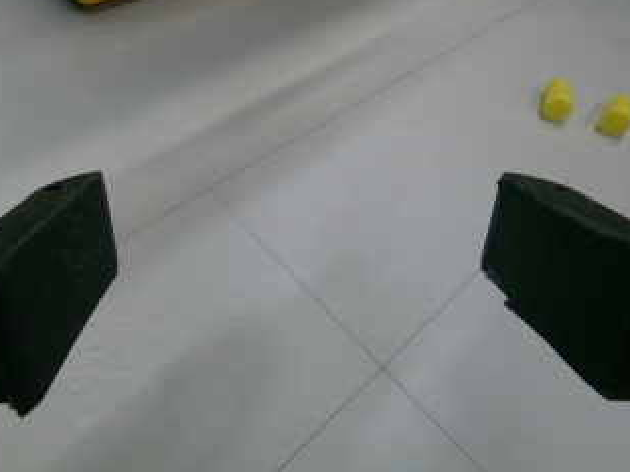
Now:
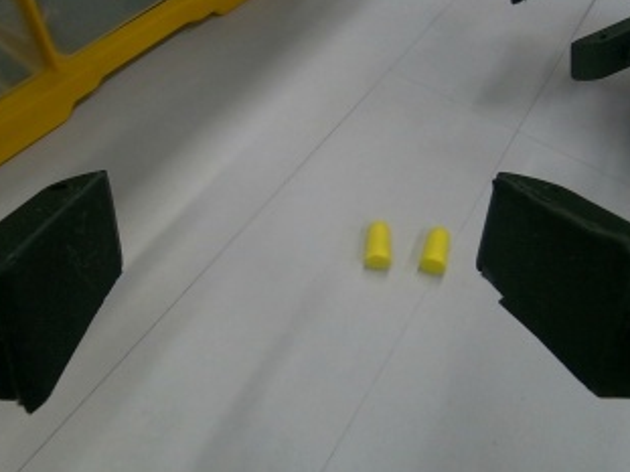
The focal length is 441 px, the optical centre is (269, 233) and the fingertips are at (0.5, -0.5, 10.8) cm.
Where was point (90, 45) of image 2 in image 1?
out of view
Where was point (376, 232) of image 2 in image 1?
[556, 84]
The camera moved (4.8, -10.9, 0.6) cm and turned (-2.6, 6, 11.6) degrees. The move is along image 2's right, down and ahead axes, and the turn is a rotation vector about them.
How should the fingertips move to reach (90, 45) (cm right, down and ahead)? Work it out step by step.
Match in image 1: out of view, so can't triangulate
Depth by eye ≈ 26.0 cm
Right of the camera ≈ -10.7 cm
Down from the camera ≈ -11.2 cm
Offset = (right, down, depth) − fingertips = (-10.7, -11.2, 26.0) − (0.5, -0.5, 10.8) = (-11.2, -10.7, 15.2) cm
Between the fingers? no
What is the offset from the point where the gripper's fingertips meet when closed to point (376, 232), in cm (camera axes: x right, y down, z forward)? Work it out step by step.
Match in image 1: (556, 84)
Lens distortion: small
Without the rotation = (556, 84) rotated by (2.6, -6, -11.6) degrees = (464, 22)
Shift in y = 22 − 232 = -210 px
Pixels from centre = 22 − 233 = -211 px
Depth = (focal length × move down − pixels from centre × move ahead) ÷ shift = (441 × (-10.9) − (-211) × 0.6) ÷ (-210) = (-4806.9 − (-126.6)) ÷ (-210) = -4680.3 ÷ (-210) = 22.3 cm
Right of the camera = (x − centre x) × depth ÷ focal length = (376 − 269) × 22.3 ÷ 441 = 5.4 cm
Down from the camera = (y − centre y) × depth ÷ focal length = (232 − 233) × 22.3 ÷ 441 = -0.1 cm
Offset = (right, down, depth) − fingertips = (5.4, -0.1, 22.3) − (0.5, -0.5, 10.8) = (4.9, 0.4, 11.5) cm
Between the fingers? no
